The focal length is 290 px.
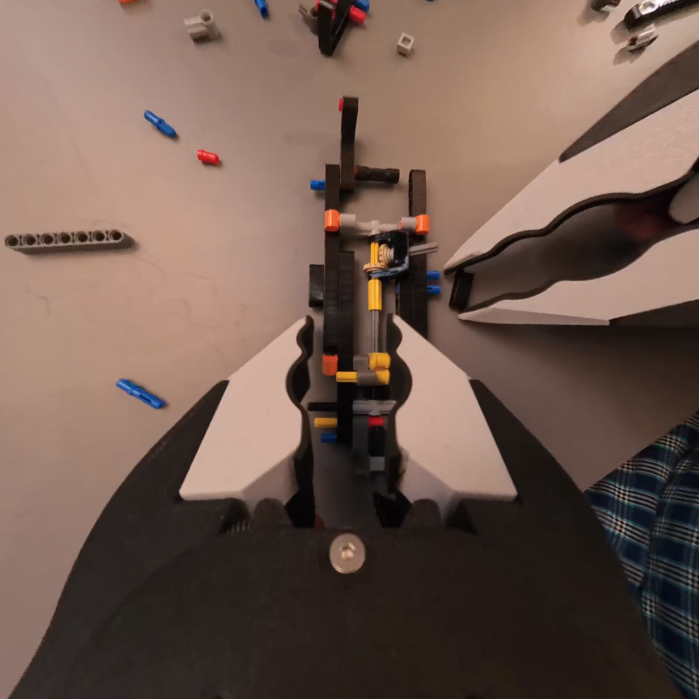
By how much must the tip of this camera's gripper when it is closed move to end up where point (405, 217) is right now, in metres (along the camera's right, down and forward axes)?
(0.030, -0.056, 0.007)

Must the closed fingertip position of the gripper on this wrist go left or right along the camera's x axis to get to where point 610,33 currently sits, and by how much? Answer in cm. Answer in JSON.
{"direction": "right", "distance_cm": 16.7}

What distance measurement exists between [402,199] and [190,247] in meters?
0.123

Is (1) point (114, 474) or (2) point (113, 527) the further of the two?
(1) point (114, 474)

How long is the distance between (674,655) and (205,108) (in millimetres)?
378

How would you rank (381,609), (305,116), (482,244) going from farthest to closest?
(305,116)
(482,244)
(381,609)

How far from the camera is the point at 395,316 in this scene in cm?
13.2

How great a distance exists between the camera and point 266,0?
171 mm

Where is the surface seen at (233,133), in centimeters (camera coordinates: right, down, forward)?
(-6.5, -12.2, 16.6)

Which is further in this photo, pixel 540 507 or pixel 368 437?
pixel 368 437

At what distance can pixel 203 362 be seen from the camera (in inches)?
6.20

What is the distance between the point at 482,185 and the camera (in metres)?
0.176

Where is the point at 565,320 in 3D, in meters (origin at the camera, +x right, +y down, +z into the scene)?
(0.098, -0.013, 0.132)

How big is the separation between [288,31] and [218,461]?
0.773 feet

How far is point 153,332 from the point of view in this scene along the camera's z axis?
0.156 meters

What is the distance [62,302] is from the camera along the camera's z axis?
0.153 m

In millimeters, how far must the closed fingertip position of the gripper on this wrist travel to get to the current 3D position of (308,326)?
34

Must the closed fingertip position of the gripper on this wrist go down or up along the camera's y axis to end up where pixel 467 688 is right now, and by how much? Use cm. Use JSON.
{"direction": "down", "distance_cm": 5.8}

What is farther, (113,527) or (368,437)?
(368,437)

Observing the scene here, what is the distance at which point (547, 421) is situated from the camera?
171mm

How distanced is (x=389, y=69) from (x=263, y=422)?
21.6 centimetres

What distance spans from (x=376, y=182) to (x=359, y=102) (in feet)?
0.160

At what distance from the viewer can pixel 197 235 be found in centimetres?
16.1

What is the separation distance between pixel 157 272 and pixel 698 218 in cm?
24.5

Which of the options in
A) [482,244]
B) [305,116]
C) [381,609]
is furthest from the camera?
[305,116]

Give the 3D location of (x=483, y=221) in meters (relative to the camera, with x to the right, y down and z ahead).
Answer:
(0.080, -0.076, 0.175)

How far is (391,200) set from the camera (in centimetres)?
17.1
